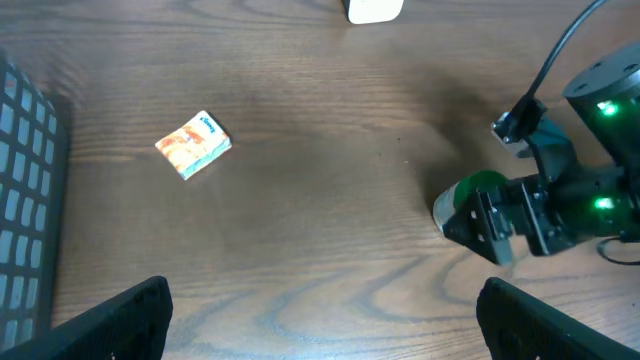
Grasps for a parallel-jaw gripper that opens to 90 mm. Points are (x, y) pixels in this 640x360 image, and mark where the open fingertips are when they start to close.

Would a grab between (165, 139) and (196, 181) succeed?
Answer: Yes

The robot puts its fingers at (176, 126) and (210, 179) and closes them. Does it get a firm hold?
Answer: Yes

